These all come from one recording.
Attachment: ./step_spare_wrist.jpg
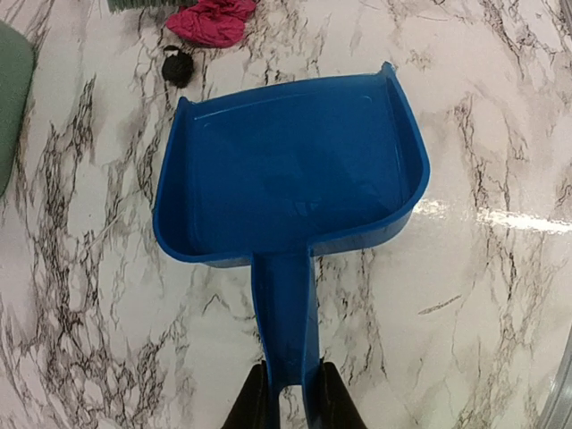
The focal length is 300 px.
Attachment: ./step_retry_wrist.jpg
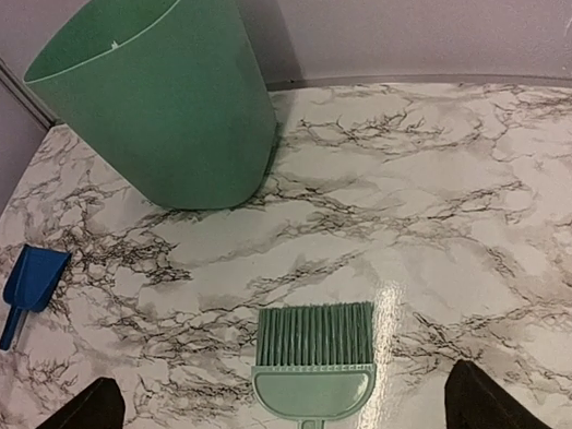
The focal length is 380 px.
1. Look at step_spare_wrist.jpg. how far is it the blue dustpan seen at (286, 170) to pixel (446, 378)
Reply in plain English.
Estimated: 16.2 cm.
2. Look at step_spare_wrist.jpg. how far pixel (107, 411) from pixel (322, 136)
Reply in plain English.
I'd say 26.4 cm.
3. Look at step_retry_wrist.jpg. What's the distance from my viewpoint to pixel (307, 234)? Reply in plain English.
Maybe 42.4 cm.
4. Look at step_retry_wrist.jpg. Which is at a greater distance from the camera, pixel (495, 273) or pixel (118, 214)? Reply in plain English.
My answer is pixel (118, 214).
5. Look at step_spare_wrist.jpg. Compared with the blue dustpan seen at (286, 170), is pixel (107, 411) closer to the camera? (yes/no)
No.
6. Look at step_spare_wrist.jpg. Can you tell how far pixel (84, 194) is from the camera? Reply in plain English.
About 18.4 cm.
